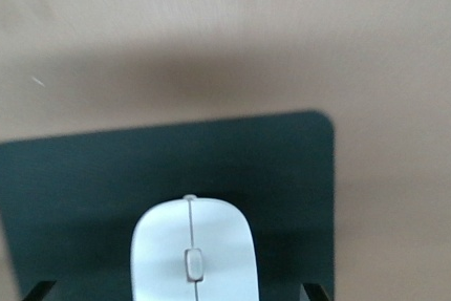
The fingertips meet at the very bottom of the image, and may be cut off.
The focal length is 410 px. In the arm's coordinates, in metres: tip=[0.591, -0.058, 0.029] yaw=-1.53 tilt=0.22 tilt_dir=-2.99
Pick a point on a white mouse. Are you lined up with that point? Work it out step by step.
White mouse: pixel (193, 249)
Where the gripper would land: (182, 260)
Error right in the image ≈ 0.005 m
Error up in the image ≈ 0.005 m
Image right, in the arm's axes = (cos(yaw), sin(yaw)) = (cos(-1.53), sin(-1.53)) = (0.041, -0.999)
Image up, in the arm's axes = (-sin(yaw), cos(yaw)) = (0.999, 0.041)
Move = error right × image right + error up × image up = 0.005 × (0.041, -0.999) + 0.005 × (0.999, 0.041) = (0.005, -0.005) m
Goal = tip + move = (0.591, -0.058) + (0.005, -0.005) = (0.596, -0.063) m
Length of the move = √(0.005² + (-0.005)²) = 0.007 m
Lined up (within 0.02 m)? 0.007 < 0.02, so yes
